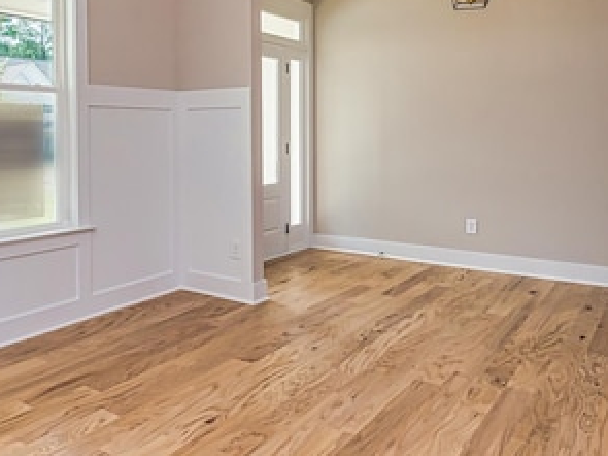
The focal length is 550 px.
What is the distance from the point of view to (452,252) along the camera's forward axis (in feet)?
17.2

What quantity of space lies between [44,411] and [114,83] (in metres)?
2.23

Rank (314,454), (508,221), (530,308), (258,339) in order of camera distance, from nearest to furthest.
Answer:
(314,454)
(258,339)
(530,308)
(508,221)

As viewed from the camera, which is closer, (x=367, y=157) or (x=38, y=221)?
(x=38, y=221)

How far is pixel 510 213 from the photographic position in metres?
4.92

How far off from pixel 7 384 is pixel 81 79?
75.1 inches

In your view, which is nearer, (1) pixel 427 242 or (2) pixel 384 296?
(2) pixel 384 296

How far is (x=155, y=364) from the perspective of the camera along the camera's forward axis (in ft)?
10.1

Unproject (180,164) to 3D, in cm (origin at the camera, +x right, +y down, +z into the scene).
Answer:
(-101, -54, 437)

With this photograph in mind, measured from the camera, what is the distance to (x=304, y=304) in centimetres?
413

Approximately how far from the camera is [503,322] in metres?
3.77

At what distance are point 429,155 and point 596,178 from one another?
138 centimetres

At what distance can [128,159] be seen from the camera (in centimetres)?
398

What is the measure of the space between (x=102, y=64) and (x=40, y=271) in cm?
144

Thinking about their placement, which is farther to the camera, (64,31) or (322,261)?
(322,261)

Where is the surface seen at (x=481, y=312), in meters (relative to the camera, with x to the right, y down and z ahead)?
(1.19, 0.54, 3.96)

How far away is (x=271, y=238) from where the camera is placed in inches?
216

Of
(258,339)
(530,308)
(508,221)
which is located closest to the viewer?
(258,339)

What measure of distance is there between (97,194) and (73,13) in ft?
4.08

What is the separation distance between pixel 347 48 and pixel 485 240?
230 cm

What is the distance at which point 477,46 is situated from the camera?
482 cm

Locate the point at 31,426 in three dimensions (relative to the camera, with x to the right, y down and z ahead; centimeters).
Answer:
(-117, 82, 244)

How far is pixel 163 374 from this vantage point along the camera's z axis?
2955mm
